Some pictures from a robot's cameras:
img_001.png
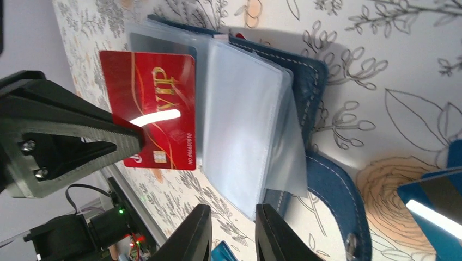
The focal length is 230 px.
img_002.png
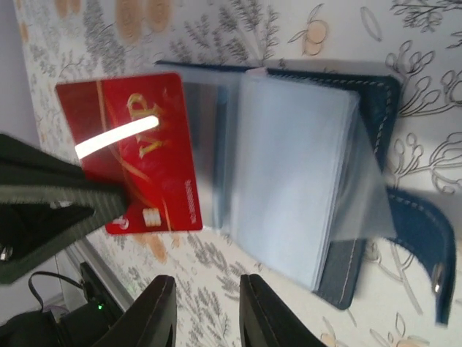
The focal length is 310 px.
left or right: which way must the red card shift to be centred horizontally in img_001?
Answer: Right.
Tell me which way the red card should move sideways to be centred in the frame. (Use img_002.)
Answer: Right.
